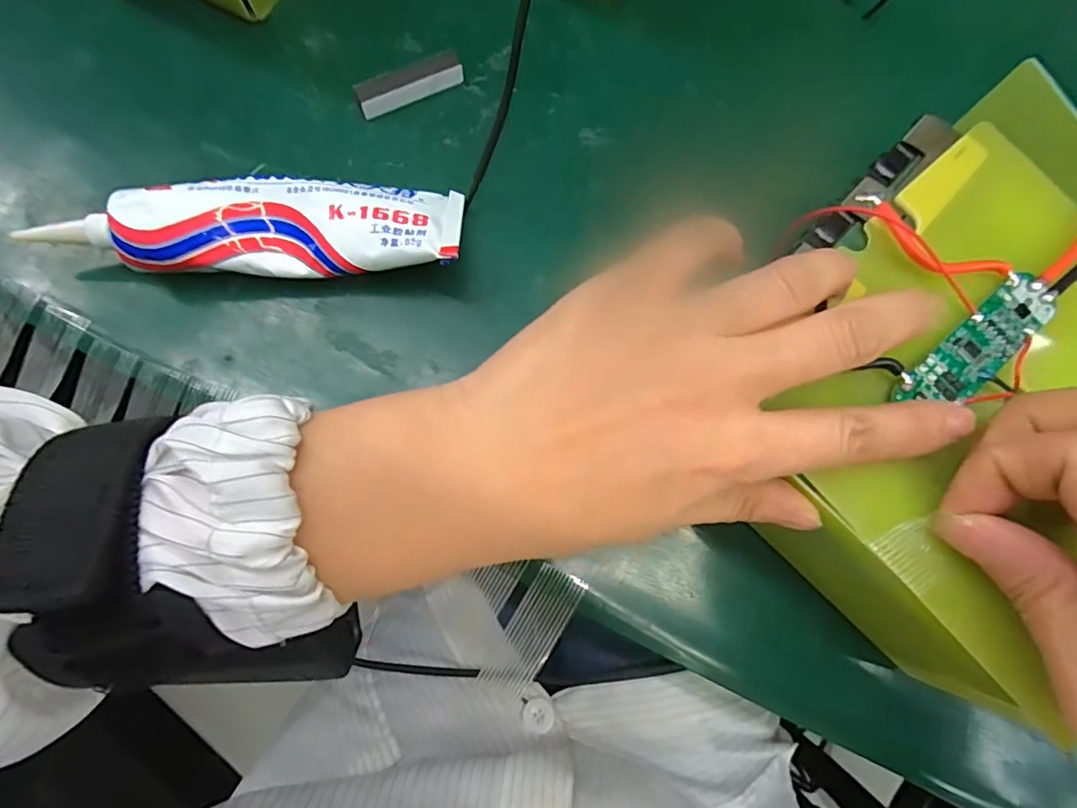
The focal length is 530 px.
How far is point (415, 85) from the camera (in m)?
0.25
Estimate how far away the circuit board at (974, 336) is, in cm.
16.2
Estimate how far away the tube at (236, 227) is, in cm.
22.2
